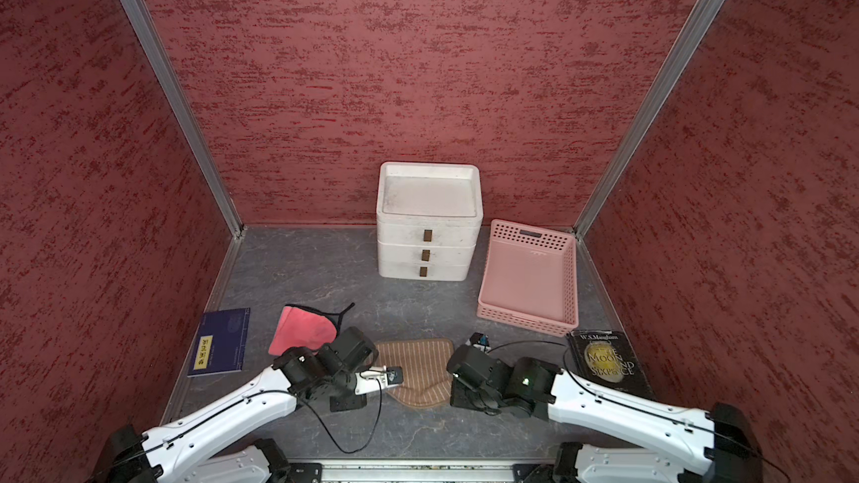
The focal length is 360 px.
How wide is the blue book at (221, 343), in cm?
13.4
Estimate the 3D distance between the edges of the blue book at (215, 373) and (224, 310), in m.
0.177
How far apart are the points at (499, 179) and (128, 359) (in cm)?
106.1
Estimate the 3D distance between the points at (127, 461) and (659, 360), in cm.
110.3
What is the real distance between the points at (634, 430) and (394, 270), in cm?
71.5
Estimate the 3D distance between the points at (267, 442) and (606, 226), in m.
1.120
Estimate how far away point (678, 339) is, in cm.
85.1
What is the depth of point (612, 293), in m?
1.111
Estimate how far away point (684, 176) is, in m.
0.837
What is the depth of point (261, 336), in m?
0.972
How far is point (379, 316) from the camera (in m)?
1.019
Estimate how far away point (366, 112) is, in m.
0.947
